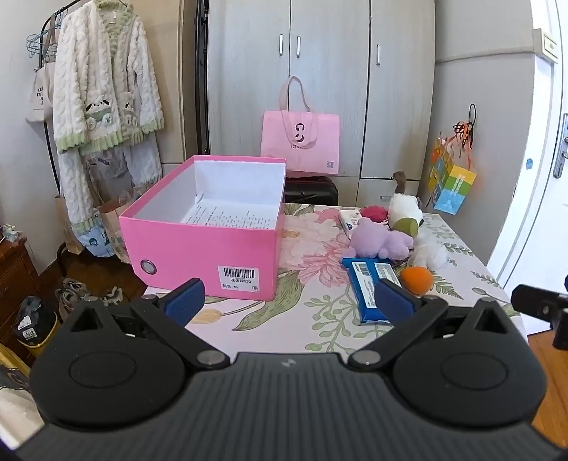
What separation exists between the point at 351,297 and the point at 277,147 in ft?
2.63

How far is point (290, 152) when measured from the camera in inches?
40.65

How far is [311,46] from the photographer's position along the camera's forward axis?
0.95 metres

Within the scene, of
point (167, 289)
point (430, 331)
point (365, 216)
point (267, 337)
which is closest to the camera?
point (430, 331)

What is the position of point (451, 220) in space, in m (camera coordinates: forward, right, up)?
(0.949, 0.680, -0.007)

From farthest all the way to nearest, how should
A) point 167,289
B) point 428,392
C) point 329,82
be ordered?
point 329,82 > point 167,289 > point 428,392

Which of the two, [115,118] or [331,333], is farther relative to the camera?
[115,118]

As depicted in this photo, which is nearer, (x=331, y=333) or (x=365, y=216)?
(x=331, y=333)

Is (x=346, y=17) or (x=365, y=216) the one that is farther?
(x=346, y=17)

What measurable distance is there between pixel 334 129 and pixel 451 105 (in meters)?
0.56

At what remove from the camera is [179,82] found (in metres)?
1.08

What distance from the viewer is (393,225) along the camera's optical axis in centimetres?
47.4

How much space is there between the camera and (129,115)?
0.92 meters

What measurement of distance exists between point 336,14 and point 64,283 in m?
1.87

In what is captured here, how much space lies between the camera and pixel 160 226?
28.3 centimetres

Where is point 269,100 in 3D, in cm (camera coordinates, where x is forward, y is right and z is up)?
(105.4, -7.2, 50.5)

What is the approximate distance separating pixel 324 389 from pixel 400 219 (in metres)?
0.46

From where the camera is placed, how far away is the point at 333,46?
37.23 inches

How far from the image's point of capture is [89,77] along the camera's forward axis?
657 millimetres

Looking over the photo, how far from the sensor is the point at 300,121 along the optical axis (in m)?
1.03

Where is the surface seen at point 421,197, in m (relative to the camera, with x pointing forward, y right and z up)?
(1.260, 0.702, 0.112)

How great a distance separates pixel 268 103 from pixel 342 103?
0.32 meters

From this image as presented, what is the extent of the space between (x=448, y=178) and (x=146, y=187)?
131.9 cm
